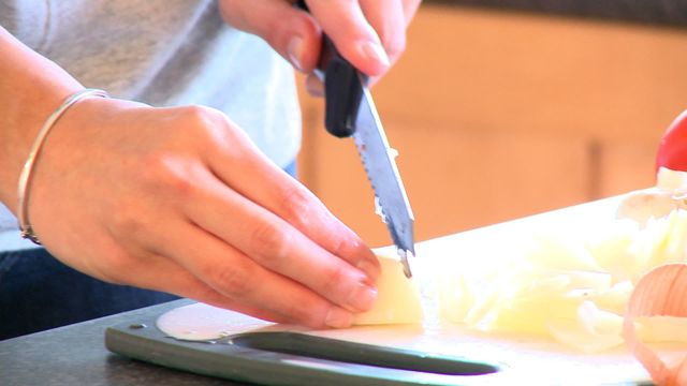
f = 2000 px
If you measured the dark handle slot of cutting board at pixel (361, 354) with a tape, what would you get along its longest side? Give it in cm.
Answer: A ruler laid along the dark handle slot of cutting board at pixel (361, 354) would read about 10.6cm.
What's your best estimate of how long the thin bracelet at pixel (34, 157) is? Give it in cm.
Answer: In real life, the thin bracelet at pixel (34, 157) is about 6.3cm long.
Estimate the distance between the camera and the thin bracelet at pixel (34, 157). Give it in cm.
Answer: In this image, the depth of the thin bracelet at pixel (34, 157) is roughly 80.5cm.
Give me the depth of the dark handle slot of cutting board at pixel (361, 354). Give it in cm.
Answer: In camera coordinates, the dark handle slot of cutting board at pixel (361, 354) has a depth of 79.7cm.
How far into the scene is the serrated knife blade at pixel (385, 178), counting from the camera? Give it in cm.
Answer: The photo places the serrated knife blade at pixel (385, 178) at a depth of 84.4cm.
